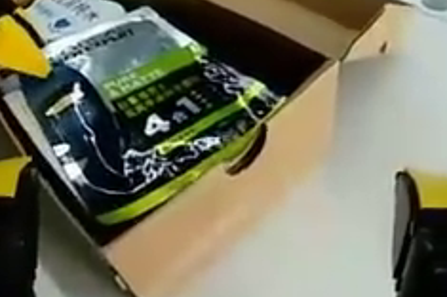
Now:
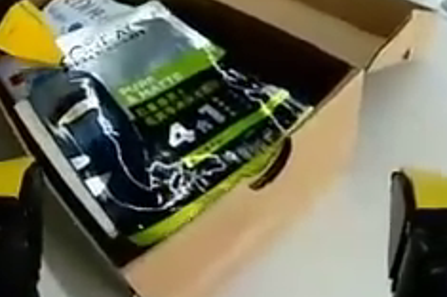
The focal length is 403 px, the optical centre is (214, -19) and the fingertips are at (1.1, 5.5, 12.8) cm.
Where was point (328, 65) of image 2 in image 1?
[304, 58]
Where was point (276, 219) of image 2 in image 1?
[250, 207]
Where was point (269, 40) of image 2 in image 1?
[249, 36]
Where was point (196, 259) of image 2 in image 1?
[172, 243]
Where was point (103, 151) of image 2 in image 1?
[82, 140]
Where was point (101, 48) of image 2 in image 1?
[89, 44]
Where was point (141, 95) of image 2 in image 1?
[123, 90]
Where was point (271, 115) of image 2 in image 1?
[246, 106]
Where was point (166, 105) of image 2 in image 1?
[146, 98]
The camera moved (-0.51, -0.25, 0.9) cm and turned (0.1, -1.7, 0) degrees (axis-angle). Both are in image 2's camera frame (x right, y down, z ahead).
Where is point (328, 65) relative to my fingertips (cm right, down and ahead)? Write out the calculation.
Match in image 1: (304, 58)
Lens distortion: too large to triangulate
Depth ~ 21.1 cm
Right of the camera ~ 6.2 cm
Down from the camera ~ 4.6 cm
From the fingertips = (right, down, depth) - fingertips = (6.2, 4.6, 21.1) - (1.1, 5.5, 12.8) = (5.1, -0.9, 8.3) cm
Is that point where the fingertips would close? no
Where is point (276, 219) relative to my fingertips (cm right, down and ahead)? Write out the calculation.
Match in image 1: (250, 207)
Lens distortion: too large to triangulate
Depth ~ 18.1 cm
Right of the camera ~ 3.2 cm
Down from the camera ~ 12.3 cm
From the fingertips = (right, down, depth) - fingertips = (3.2, 12.3, 18.1) - (1.1, 5.5, 12.8) = (2.1, 6.8, 5.3) cm
Is that point where the fingertips would close? no
